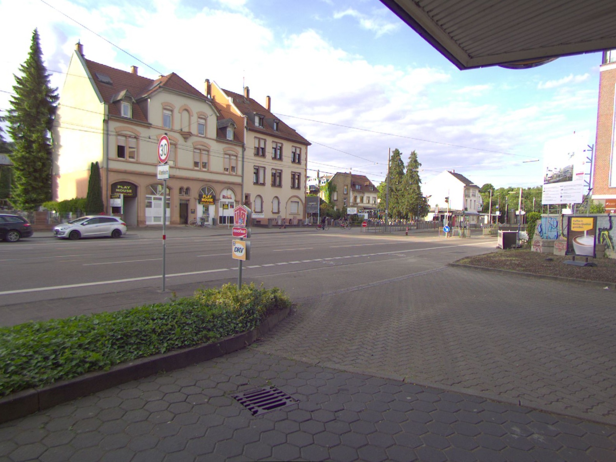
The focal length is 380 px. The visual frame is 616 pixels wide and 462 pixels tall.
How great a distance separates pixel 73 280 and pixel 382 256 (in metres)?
12.3

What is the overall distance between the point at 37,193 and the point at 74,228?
20.1 meters

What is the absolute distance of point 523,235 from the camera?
24.0 meters

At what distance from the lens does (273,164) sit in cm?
4867

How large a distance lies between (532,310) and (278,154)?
147ft

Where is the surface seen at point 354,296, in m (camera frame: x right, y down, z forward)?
(0.99, 1.35, 8.21)

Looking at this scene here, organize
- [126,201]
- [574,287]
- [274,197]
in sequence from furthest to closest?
1. [274,197]
2. [126,201]
3. [574,287]

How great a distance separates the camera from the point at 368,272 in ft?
39.4

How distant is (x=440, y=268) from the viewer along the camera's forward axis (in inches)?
507

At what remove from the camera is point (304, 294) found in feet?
27.5

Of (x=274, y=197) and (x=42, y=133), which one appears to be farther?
(x=274, y=197)

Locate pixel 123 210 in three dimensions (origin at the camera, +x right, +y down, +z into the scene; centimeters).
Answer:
(-1803, -198, 3612)

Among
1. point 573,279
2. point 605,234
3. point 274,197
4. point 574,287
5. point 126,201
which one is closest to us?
point 574,287

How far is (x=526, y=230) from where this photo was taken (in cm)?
2329

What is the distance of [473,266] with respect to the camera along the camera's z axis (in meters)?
12.8

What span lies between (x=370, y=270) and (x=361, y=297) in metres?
4.40

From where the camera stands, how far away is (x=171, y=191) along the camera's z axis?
37.2 metres

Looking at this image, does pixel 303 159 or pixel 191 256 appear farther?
pixel 303 159

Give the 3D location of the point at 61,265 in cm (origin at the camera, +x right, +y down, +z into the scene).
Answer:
(-746, 101, 1111)

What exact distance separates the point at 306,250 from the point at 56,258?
10132 millimetres

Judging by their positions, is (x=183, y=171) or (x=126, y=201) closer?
(x=126, y=201)

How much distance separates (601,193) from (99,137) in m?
43.3

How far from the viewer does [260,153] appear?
4641 centimetres
